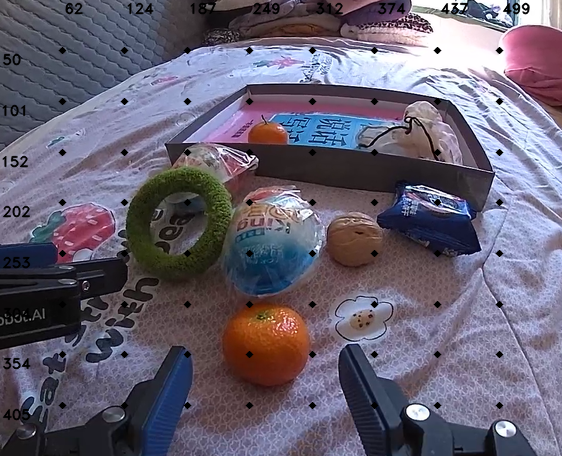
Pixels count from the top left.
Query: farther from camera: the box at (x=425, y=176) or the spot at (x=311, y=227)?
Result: the box at (x=425, y=176)
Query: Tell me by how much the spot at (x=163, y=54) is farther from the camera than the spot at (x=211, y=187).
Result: ~84.1 cm
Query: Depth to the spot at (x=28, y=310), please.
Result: ~7.5 cm
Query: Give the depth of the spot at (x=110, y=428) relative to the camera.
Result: ~6.0 cm
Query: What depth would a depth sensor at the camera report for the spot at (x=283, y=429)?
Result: ~11.6 cm
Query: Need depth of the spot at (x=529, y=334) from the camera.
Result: ~13.4 cm
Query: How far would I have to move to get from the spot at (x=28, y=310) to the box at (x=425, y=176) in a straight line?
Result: ~26.2 cm
